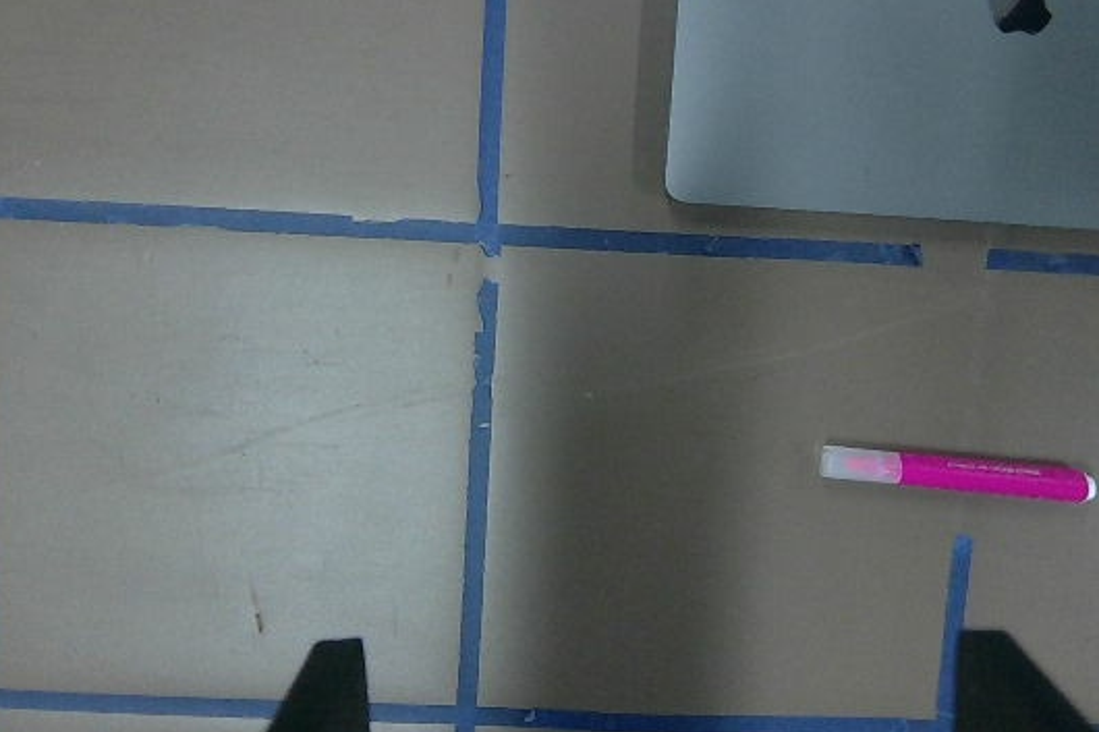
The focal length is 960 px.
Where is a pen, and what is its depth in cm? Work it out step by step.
Position in the image: (959, 475)
Edge pixels: (819, 460), (1096, 486)
Size in pixels = sqrt((1096 - 819)**2 + (486 - 460)**2) = 278 px
Physical size ~ 13.5 cm
Depth = focal length * physical size / size in pixels = 960 * 13.5 / 278 = 46.6 cm
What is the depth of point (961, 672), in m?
0.142
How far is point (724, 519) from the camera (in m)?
0.473
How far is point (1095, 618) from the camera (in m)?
0.486
